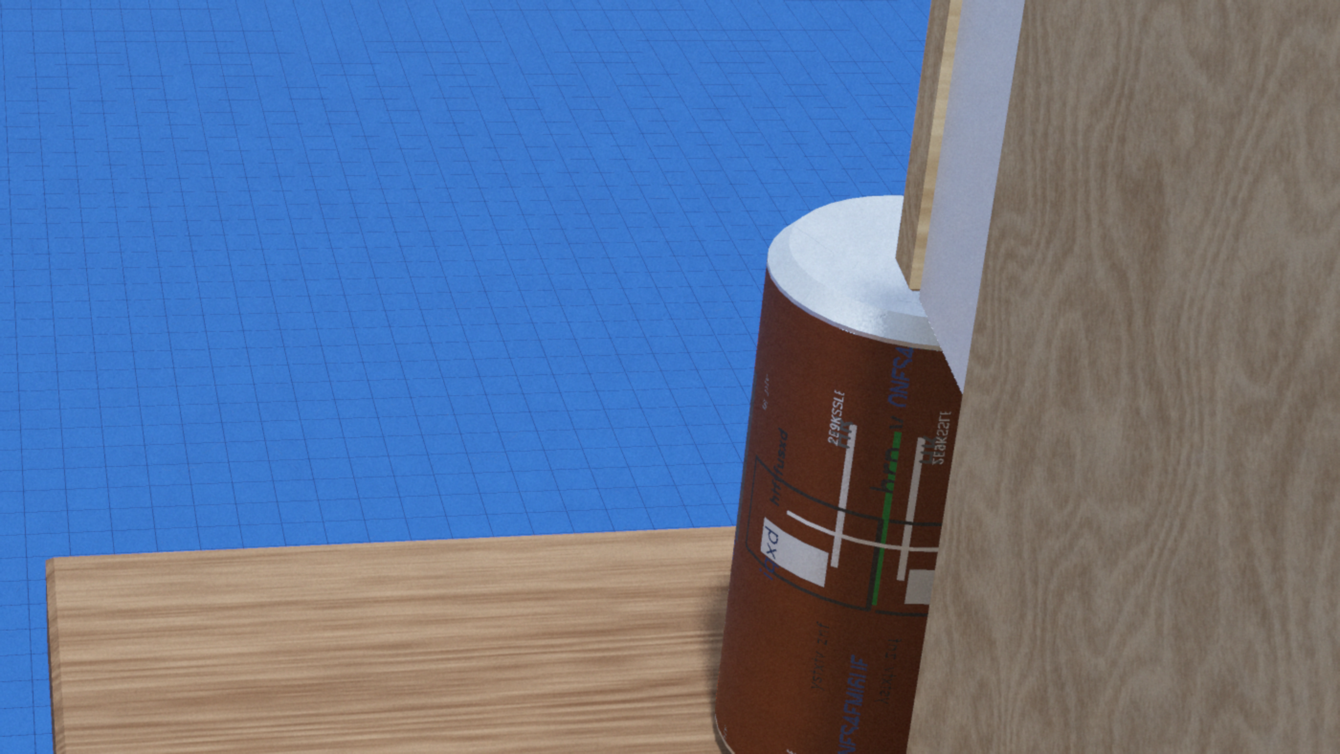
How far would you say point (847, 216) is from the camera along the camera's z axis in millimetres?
578

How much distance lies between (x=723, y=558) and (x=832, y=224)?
13.7 cm

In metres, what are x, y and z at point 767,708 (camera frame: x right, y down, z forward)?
(0.021, 0.071, 0.590)

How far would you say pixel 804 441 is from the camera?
21.99 inches

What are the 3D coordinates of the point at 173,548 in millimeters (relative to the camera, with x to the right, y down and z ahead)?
(-388, 134, 2143)

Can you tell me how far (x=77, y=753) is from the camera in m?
0.59

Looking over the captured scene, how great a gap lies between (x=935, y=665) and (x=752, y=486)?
183mm

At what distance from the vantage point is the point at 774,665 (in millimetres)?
585

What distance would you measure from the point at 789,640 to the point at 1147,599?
0.904 feet

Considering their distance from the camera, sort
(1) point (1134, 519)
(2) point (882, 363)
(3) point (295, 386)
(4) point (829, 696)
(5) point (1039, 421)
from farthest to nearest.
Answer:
1. (3) point (295, 386)
2. (4) point (829, 696)
3. (2) point (882, 363)
4. (5) point (1039, 421)
5. (1) point (1134, 519)

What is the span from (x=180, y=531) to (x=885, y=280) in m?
1.68

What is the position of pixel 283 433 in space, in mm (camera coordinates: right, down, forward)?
(-326, 48, 2316)

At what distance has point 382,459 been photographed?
2.29m

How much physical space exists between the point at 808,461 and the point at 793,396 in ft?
0.04

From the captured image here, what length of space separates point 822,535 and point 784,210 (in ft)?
7.39

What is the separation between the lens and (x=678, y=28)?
10.613ft

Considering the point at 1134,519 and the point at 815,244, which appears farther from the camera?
the point at 815,244

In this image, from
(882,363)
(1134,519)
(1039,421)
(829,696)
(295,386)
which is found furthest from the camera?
(295,386)

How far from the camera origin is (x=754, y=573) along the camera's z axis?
58.3 centimetres

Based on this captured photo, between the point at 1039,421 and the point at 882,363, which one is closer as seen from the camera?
the point at 1039,421

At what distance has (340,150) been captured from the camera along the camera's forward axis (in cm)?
283.9

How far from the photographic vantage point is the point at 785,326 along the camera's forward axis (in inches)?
21.85

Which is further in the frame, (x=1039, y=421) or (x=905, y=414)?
(x=905, y=414)
